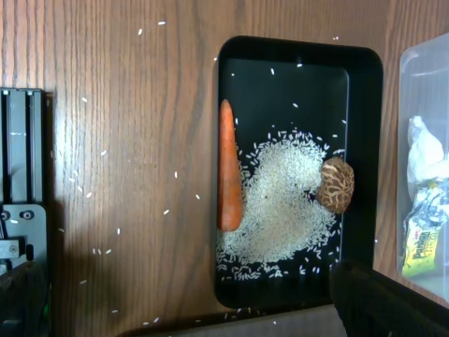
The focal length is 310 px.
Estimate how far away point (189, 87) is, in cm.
31.9
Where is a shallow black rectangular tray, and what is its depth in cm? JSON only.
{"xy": [332, 85], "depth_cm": 35.1}
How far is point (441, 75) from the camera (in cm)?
32.5
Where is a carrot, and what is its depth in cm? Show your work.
Pixel: (230, 190)
Opposite edges: (230, 230), (231, 109)
Size in the image = sqrt((231 - 230)^2 + (230 - 109)^2) = 121 px
Actual size: about 12.5 cm
Depth = focal length * actual size / size in the image = 310 * 12.5 / 121 = 32.0 cm
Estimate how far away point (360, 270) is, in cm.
8.2
